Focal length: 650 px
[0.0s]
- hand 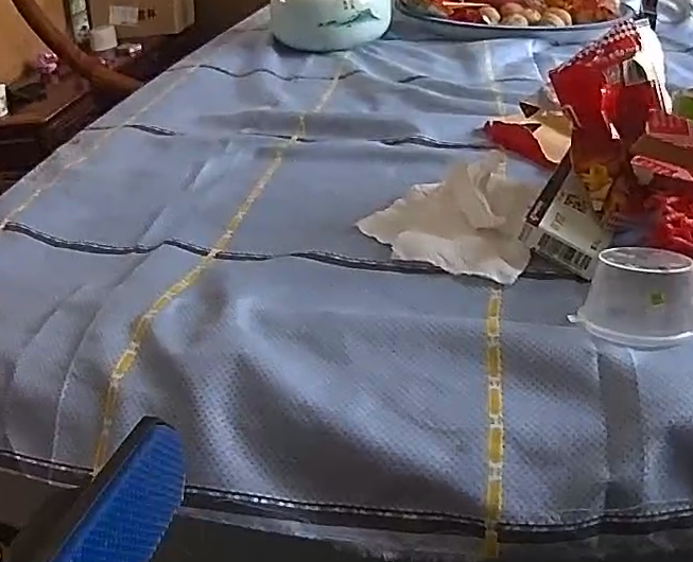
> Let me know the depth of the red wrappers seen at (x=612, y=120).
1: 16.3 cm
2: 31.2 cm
2
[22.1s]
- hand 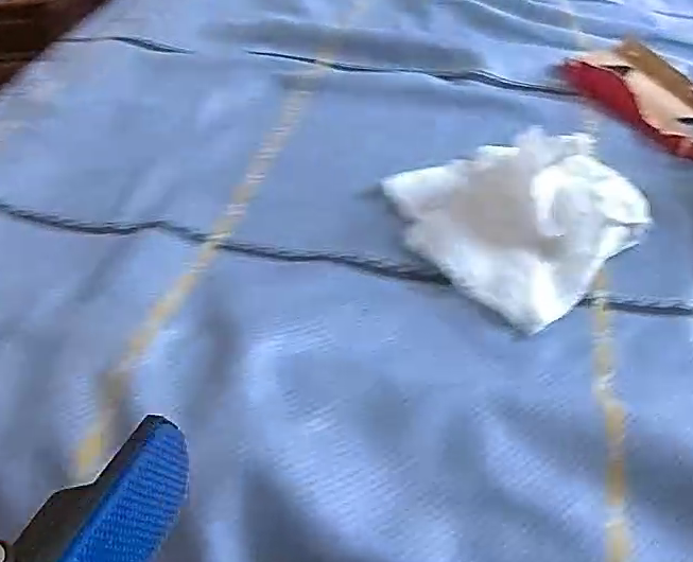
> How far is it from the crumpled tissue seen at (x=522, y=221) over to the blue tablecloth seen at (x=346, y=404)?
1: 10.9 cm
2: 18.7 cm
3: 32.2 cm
1
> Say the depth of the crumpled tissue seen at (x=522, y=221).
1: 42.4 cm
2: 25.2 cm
2
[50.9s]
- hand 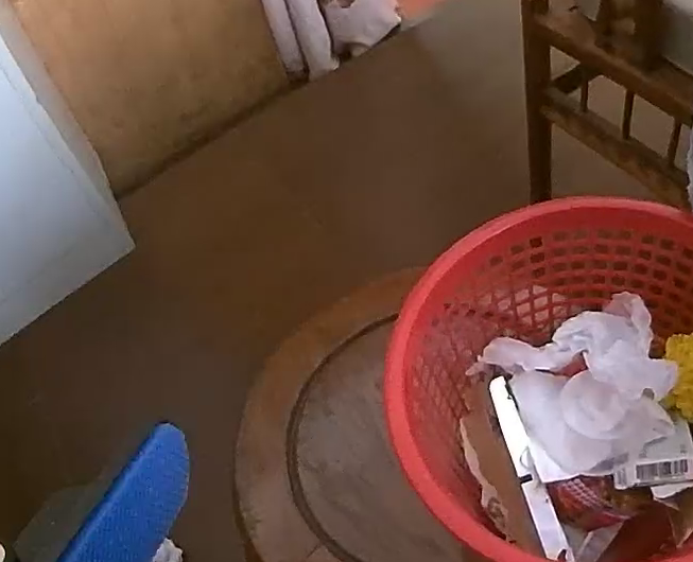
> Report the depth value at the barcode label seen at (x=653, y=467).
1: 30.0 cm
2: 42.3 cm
1
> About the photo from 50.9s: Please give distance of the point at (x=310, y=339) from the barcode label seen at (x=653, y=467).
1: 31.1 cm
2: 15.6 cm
1
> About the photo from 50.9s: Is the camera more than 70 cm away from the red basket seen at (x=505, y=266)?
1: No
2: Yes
1
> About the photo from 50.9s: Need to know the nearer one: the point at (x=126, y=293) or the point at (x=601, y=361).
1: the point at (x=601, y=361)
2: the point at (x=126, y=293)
1
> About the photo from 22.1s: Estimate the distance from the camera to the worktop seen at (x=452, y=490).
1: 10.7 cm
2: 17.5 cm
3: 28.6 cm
2
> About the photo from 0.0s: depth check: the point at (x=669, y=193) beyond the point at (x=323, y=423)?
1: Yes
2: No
1
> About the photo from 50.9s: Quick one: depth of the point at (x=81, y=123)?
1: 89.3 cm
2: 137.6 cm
2
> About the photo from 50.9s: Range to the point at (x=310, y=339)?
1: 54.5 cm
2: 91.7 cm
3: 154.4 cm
1
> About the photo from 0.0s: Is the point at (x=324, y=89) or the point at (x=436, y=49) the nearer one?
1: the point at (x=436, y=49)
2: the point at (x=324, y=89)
2
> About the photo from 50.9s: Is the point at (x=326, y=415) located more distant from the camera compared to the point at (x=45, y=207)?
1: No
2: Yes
1
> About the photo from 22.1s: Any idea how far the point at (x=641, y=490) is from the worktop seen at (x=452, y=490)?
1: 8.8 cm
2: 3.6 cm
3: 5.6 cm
3
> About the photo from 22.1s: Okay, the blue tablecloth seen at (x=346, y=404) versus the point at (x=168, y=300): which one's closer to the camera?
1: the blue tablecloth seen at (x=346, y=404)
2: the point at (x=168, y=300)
1
